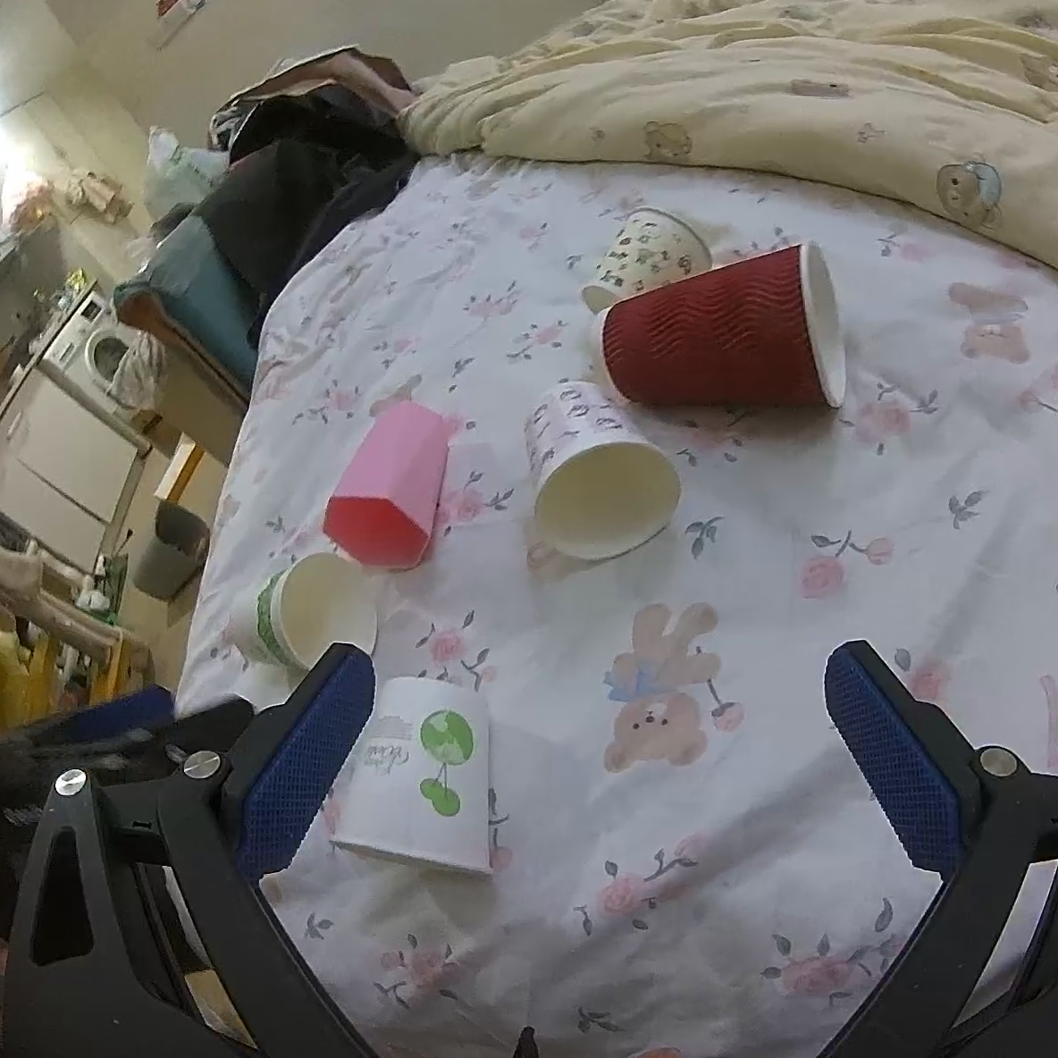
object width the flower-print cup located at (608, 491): 0.086 metres
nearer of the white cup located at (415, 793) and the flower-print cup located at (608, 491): the white cup
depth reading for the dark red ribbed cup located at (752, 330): 0.240 metres
